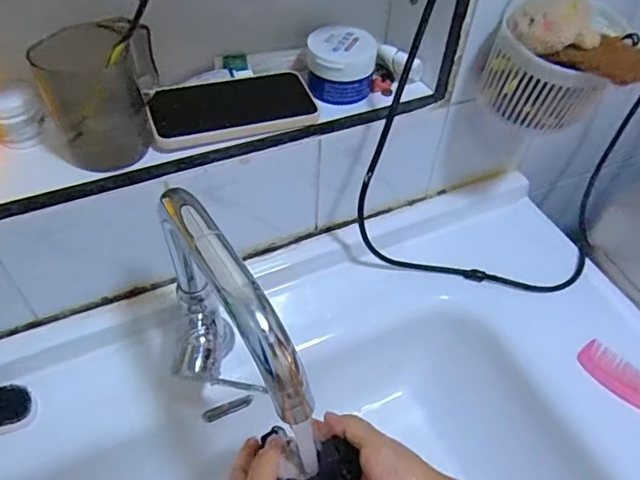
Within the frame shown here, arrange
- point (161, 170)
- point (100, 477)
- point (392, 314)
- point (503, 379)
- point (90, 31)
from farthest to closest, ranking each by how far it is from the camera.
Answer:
point (392, 314) → point (503, 379) → point (100, 477) → point (161, 170) → point (90, 31)

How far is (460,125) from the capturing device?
593 millimetres

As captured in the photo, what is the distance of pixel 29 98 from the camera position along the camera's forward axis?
1.431ft

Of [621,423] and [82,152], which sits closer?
[82,152]

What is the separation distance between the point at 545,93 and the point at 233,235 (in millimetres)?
328

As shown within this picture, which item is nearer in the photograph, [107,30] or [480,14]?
[107,30]

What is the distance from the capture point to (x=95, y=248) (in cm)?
49.4

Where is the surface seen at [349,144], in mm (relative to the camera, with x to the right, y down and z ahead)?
(30, -97, 529)

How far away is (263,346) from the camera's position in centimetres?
28.4

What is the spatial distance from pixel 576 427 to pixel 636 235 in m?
0.218

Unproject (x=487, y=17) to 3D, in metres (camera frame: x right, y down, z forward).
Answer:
(0.155, -0.206, 0.482)

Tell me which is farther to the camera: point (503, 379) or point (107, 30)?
point (503, 379)

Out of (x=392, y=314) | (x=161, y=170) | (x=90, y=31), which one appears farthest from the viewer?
(x=392, y=314)

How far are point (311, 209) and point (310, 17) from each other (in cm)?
20.0

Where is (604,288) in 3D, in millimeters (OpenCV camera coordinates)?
(331, 56, 606)

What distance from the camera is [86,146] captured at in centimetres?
42.9

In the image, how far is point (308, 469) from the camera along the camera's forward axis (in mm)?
378

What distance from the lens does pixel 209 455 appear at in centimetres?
55.5

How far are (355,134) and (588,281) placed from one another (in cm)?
33.2

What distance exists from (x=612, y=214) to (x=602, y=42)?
0.225 meters

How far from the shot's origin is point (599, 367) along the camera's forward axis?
53.6 centimetres

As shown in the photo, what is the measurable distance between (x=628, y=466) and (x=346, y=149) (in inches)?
15.74

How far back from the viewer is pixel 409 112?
1.763 feet
